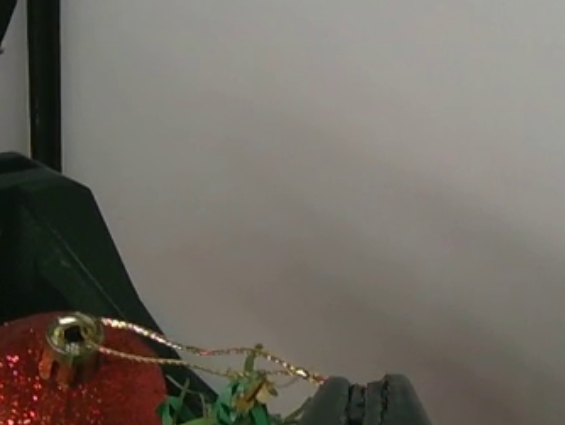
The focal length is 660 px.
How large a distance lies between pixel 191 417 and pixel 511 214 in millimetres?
347

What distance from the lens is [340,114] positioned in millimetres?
537

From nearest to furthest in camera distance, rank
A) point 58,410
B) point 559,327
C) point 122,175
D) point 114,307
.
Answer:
point 58,410
point 114,307
point 559,327
point 122,175

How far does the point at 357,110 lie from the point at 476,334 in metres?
0.20

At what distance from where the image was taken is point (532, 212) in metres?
0.43

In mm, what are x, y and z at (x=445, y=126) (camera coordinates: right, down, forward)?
(118, -62, 466)

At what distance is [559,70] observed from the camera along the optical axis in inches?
15.48

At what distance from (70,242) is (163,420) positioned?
6.0cm

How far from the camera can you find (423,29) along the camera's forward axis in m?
0.46

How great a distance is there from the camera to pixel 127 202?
0.82 meters

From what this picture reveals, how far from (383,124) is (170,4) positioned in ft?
0.93

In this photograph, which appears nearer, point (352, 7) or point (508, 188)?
point (508, 188)

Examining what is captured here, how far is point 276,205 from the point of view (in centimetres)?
62.6

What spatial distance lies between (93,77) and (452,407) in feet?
1.82

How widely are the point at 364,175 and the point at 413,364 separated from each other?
164 mm

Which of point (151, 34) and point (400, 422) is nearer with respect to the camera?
point (400, 422)

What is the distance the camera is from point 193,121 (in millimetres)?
685

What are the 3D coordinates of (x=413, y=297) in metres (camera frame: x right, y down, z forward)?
(0.106, 0.068, 0.532)

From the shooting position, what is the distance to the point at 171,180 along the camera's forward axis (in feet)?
2.43

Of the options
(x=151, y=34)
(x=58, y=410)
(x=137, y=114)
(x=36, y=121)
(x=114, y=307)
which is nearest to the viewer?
(x=58, y=410)

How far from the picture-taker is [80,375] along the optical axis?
127 millimetres

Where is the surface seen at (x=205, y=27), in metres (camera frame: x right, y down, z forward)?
(-0.072, -0.175, 0.633)

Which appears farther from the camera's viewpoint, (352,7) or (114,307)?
(352,7)
